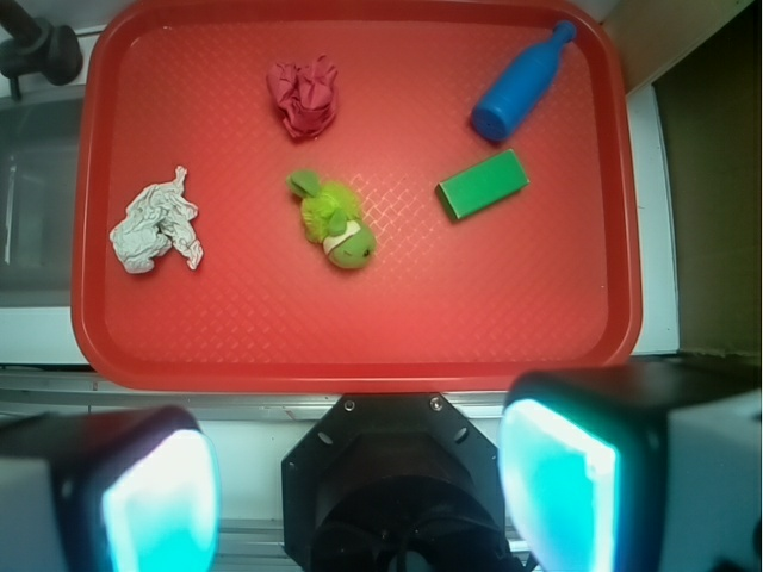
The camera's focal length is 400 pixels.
Considering only the image's vertical axis, the way the crumpled red cloth at <303, 95> lies from the tray at <358, 372> is up.
If the robot picked up the crumpled white cloth at <154, 224>, it would carry it to the blue bottle at <521, 85> by moving it to the right in the frame.
The crumpled white cloth at <154, 224> is the target; the vertical direction the crumpled red cloth at <303, 95> needs to travel in the image is down.
Since the tray at <358, 372> won't move, the green block at <482, 184> must go to the left in the image to meet it.
Which way the green block at <482, 184> moves to reach the crumpled red cloth at <303, 95>, left or right in the image: left.
Horizontal move in the image needed to bring the green plush toy at <333, 221> to the crumpled white cloth at <154, 224>: left.
Toward the green plush toy at <333, 221>, the tray at <358, 372> must move in the image in this vertical direction: up.
